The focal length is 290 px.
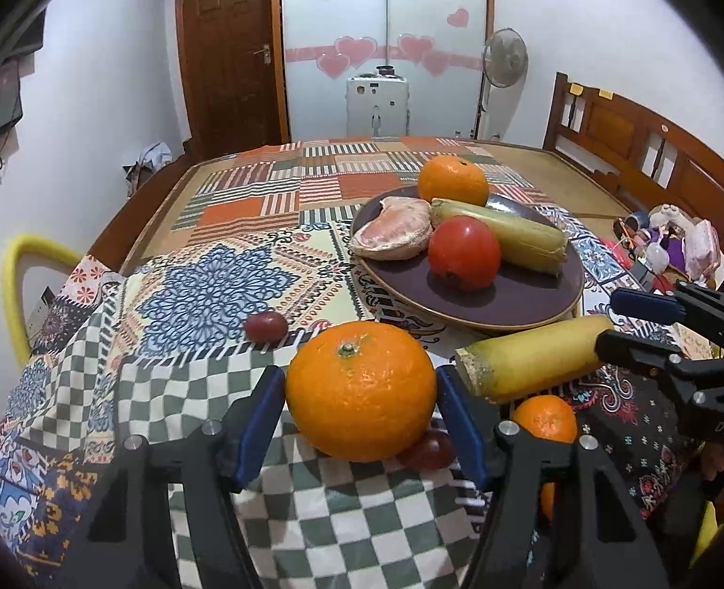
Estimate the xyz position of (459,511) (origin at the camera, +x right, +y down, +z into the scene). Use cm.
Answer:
(4.4, 9.8, 9.9)

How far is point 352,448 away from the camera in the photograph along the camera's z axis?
9.2 centimetres

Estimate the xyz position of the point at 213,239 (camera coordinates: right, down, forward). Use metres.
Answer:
(-0.343, -0.127, 0.597)

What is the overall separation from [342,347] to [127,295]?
9.60 inches

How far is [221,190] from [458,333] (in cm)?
87.6

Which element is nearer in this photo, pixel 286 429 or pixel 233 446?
pixel 233 446

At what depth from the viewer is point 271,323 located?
6.66 inches

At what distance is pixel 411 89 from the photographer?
165.3 cm

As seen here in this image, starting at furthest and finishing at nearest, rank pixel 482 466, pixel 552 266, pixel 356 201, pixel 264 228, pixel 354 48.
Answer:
pixel 354 48, pixel 356 201, pixel 264 228, pixel 552 266, pixel 482 466

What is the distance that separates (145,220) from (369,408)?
2.920 feet

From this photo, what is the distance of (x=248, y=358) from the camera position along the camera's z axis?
0.165m

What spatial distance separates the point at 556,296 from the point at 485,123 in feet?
7.013

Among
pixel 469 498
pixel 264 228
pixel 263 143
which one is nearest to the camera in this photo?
pixel 469 498

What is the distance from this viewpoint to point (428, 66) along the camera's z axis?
1531 mm

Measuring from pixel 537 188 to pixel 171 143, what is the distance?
8.452 feet

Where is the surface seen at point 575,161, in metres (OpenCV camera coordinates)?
(1.153, -0.717, 1.120)

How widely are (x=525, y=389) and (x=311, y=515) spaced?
4.58 inches

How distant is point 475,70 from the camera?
5.101 feet

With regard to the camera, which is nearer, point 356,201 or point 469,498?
point 469,498

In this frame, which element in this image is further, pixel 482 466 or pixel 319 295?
pixel 319 295

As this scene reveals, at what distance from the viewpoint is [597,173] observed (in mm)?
990

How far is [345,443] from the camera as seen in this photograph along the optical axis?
0.300ft

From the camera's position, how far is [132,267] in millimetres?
536
